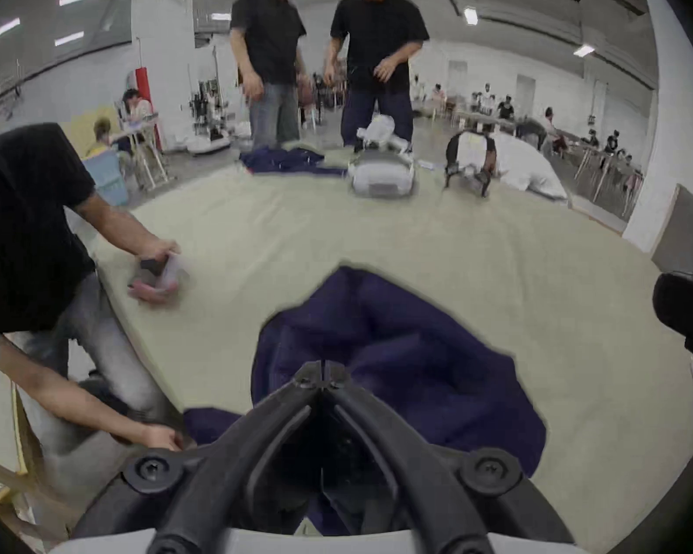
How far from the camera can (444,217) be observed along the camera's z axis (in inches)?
22.69

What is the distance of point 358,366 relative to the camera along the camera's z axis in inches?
8.36

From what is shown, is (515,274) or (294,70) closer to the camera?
(515,274)

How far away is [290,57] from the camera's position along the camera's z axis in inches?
37.76

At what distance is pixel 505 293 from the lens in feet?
1.28

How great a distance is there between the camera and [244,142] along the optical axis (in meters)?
3.18

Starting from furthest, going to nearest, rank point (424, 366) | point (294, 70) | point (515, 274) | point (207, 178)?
point (294, 70) > point (207, 178) > point (515, 274) > point (424, 366)

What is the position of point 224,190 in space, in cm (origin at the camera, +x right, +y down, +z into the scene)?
(-39.0, -27.8, 70.4)

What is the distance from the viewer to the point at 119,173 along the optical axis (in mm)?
1575

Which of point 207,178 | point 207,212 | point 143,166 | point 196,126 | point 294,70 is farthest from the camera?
point 196,126

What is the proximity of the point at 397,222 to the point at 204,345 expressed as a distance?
0.46 m

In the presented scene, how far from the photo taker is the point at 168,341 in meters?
0.30

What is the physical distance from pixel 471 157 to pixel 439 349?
72.3cm

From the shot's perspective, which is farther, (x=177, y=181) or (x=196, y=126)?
(x=196, y=126)

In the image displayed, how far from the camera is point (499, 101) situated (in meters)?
5.45

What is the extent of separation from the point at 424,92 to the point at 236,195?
8508 mm

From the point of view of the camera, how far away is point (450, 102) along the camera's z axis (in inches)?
244.67

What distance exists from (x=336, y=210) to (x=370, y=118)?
43.36 inches

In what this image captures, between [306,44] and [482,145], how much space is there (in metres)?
9.79

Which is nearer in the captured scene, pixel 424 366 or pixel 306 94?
pixel 424 366

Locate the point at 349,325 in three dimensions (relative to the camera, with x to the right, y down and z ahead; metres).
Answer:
(0.003, 0.046, 0.231)

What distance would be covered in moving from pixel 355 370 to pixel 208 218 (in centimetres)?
55.8

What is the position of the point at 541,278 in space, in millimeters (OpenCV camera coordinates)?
(409, 9, 421)
